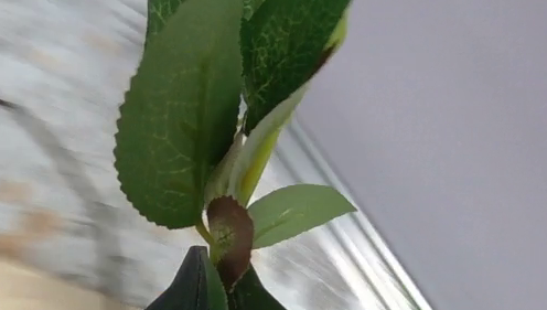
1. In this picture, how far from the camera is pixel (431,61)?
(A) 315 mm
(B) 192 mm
A
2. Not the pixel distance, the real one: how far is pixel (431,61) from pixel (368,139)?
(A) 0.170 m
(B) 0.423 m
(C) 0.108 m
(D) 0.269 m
C
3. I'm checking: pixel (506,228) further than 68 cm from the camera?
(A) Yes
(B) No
B
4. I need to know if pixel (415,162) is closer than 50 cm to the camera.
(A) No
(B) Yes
B
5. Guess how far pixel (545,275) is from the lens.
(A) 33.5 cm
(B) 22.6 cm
A
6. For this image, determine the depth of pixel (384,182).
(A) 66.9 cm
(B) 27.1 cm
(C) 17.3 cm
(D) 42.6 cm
D
